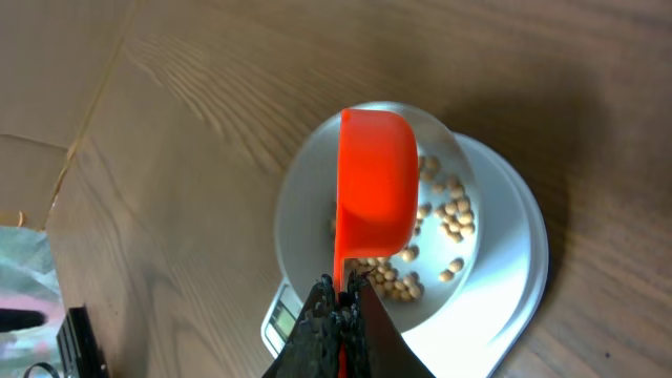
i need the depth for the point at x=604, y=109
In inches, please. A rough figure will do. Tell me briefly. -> About 7 inches.
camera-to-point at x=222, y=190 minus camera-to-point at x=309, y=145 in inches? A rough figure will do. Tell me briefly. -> Depth difference is 7 inches.
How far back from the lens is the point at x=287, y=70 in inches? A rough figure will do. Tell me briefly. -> About 14 inches.
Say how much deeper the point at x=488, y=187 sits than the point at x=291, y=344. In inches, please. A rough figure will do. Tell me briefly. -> By about 4 inches.
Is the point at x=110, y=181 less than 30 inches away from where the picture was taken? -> yes
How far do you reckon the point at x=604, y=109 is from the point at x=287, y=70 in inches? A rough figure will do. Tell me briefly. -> About 11 inches apart.
